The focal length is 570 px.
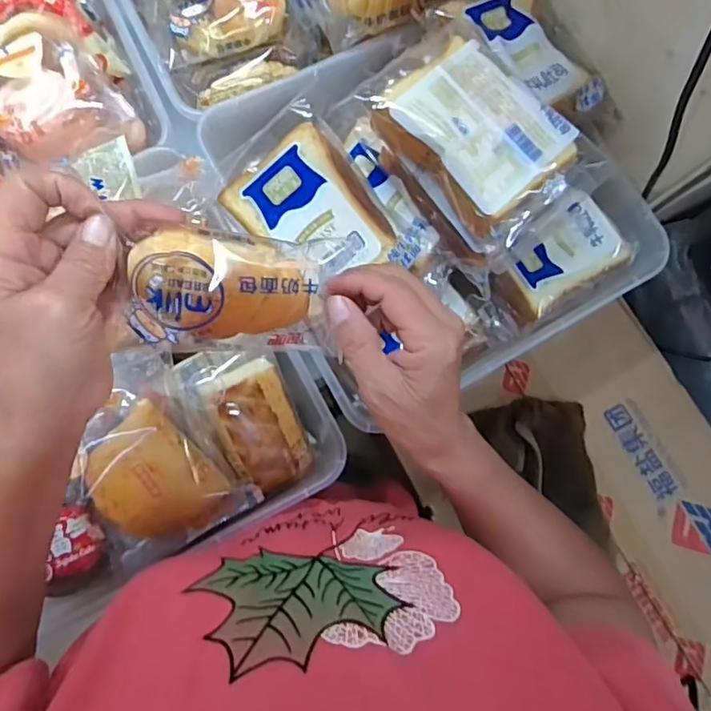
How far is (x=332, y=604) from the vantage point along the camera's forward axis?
11.09 inches

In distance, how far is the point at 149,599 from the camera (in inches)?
11.53

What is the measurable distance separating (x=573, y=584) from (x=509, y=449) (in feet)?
0.516

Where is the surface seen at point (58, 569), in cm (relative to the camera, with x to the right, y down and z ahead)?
(-19.4, 13.9, 36.8)

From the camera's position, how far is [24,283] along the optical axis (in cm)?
23.0

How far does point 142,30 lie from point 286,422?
32.4 centimetres

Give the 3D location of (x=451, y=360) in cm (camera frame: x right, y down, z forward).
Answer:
(4.7, 0.3, 27.8)

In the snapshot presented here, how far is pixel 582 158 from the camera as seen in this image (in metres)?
0.386

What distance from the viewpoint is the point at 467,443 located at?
1.028 feet

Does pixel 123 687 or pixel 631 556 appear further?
pixel 631 556

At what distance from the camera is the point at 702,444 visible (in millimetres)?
458

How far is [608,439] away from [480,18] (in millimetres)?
351

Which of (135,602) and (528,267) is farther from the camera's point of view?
(528,267)

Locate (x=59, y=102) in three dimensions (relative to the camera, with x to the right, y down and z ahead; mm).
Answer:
(-234, -200, 446)

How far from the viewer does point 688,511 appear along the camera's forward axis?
452 millimetres

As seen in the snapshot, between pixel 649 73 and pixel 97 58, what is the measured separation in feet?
1.427

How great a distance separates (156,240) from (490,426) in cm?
32.1

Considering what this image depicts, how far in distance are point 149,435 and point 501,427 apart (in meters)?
0.280

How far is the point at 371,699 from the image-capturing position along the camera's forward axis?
0.230 meters

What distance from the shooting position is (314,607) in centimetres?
28.1

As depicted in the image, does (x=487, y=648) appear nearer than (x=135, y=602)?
Yes

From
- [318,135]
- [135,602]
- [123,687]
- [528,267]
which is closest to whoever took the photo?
[123,687]

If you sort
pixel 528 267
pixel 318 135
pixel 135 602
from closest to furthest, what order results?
1. pixel 135 602
2. pixel 318 135
3. pixel 528 267
